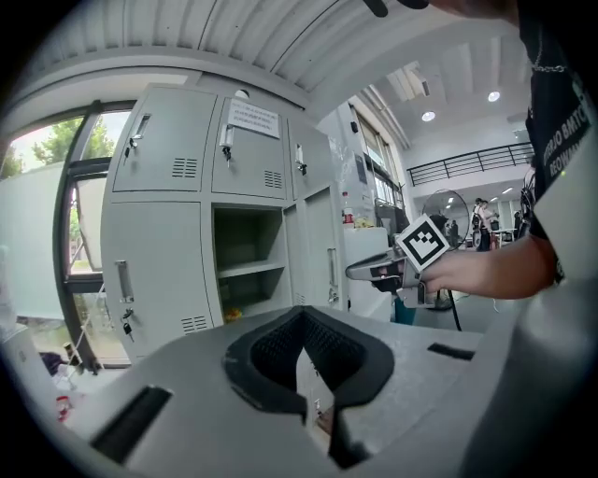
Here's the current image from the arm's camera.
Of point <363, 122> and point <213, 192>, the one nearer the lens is point <213, 192>.
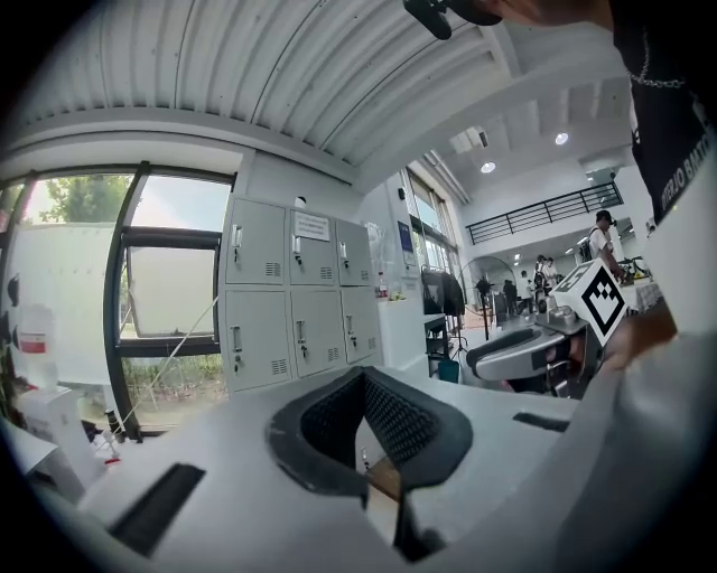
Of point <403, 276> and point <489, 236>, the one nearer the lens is point <403, 276>.
